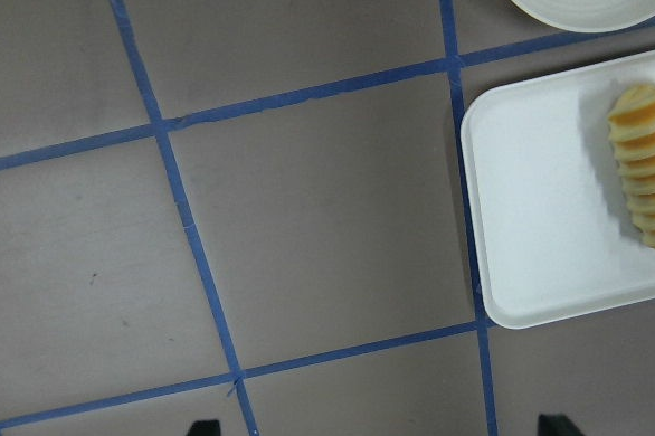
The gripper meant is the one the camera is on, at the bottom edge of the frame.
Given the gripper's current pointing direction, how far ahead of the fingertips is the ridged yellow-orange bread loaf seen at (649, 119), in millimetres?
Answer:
~251 millimetres.
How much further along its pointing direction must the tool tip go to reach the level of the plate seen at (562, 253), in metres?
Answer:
~0.315 metres.
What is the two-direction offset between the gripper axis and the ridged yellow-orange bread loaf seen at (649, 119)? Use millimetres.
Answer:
Right: 226 millimetres and up: 124 millimetres.
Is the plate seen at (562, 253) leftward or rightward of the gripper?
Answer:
Right.
